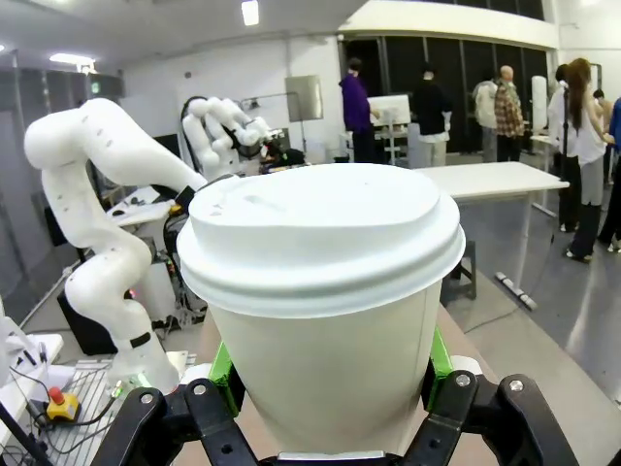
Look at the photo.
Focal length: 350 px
So how far away from us is the point at (91,312) in this picture? Round it. Roughly 0.6 metres from the viewpoint.
So how far away from us is the point at (508,283) in this picture? Round it. Roughly 2.3 metres from the viewpoint.
So how far away from us is the point at (483,308) in this picture? Round it. Roughly 2.2 metres from the viewpoint.
So how far away from us is the point at (158,28) in this picture? Round it. Roughly 3.7 metres from the viewpoint.
So how far away from us is the point at (589,351) in this picture? Round it. Roughly 1.5 metres from the viewpoint.
So how far away from us is the point at (52,437) in this picture? Round it. Roughly 0.6 metres from the viewpoint.
Along the viewing direction, how far away is the point at (38,35)? Round it. 2.2 metres or so.
Checking: how far is the point at (589,351) from the point at (158,28)? Round it. About 5.4 metres apart.
